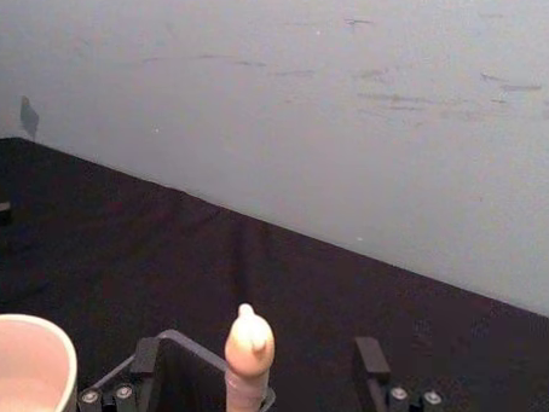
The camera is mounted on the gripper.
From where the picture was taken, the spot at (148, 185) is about 62.9 centimeters away.
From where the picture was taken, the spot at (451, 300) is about 41.6 centimeters away.
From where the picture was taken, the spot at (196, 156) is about 57.6 centimeters away.
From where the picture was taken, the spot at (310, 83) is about 44.3 centimeters away.
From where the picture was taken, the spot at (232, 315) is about 40.6 centimeters away.
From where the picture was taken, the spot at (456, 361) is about 36.2 centimeters away.
